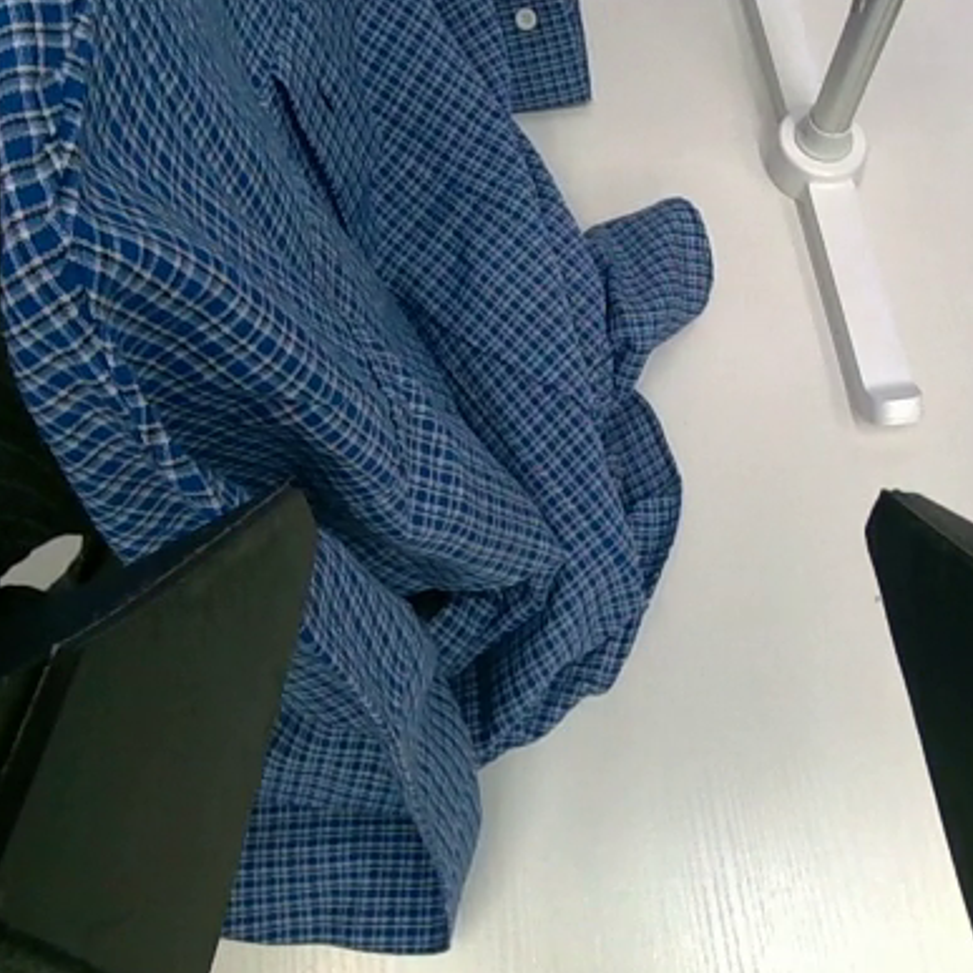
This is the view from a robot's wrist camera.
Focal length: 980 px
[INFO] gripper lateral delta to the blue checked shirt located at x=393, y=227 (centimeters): left: 9.5
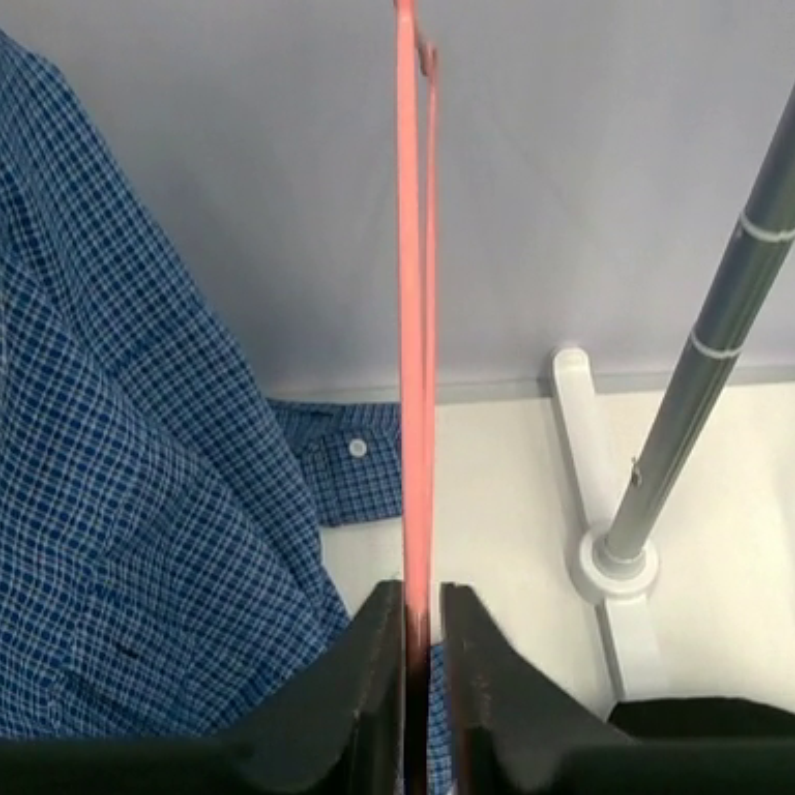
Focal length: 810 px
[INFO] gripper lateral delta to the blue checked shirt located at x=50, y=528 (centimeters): left: 14.5
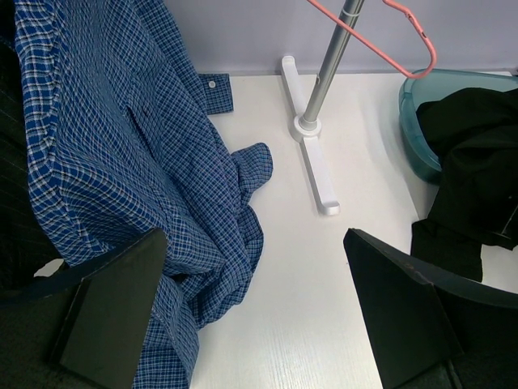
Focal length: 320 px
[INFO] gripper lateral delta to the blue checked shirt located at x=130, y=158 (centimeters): left: 10.8
